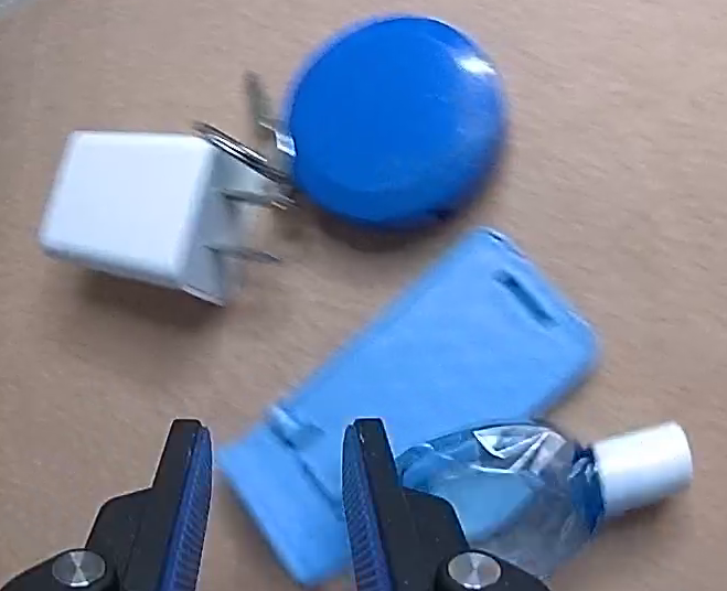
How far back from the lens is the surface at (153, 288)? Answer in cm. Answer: Along the camera's viewing axis, the surface at (153, 288) is 17.1 cm out.
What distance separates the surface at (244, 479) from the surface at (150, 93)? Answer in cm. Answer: The surface at (244, 479) and the surface at (150, 93) sit about 11.3 cm from each other.
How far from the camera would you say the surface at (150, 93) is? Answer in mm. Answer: From where the picture was taken, the surface at (150, 93) is about 185 mm away.
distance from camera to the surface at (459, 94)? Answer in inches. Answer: The depth of the surface at (459, 94) is 5.5 in.
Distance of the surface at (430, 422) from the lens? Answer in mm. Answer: Measured from the camera, the surface at (430, 422) is 135 mm away.
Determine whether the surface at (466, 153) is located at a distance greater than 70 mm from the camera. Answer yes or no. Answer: Yes.
